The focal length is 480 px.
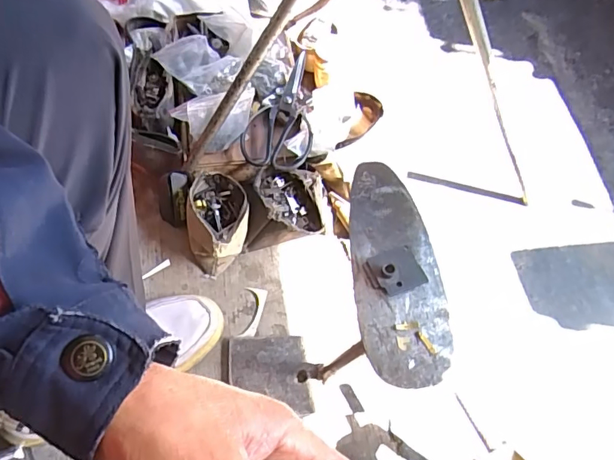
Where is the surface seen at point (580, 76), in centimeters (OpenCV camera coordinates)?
(44.8, -25.1, 78.5)

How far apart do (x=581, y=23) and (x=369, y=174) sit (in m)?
0.738

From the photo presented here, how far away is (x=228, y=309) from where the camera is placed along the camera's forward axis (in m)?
0.619

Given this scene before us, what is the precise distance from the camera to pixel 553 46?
807 mm

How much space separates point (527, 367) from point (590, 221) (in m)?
0.235

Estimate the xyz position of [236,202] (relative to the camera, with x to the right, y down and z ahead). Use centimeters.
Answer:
(-9.2, -3.5, 62.3)

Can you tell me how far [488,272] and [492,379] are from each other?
139mm

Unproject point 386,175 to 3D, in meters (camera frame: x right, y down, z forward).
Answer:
(0.055, -0.037, 0.332)

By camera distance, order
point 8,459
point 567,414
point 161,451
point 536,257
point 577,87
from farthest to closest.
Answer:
point 577,87 → point 536,257 → point 567,414 → point 8,459 → point 161,451

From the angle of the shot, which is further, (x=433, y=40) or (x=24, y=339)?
(x=433, y=40)

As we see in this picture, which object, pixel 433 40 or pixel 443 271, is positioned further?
pixel 433 40

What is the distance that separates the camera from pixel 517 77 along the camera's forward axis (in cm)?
77.7

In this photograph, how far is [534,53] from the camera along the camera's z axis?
79.9 cm

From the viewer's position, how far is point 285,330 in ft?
2.013

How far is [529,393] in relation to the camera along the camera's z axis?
58.2 centimetres

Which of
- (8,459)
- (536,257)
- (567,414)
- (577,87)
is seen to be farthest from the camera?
(577,87)

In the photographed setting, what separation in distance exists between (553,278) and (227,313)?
43.3 cm

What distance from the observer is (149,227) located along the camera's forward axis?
649mm

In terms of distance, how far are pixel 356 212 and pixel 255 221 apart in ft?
1.042

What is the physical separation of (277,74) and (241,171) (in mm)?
141

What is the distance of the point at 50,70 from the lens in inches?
10.41

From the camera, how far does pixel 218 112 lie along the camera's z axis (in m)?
0.548

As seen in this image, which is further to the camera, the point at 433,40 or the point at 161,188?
the point at 433,40
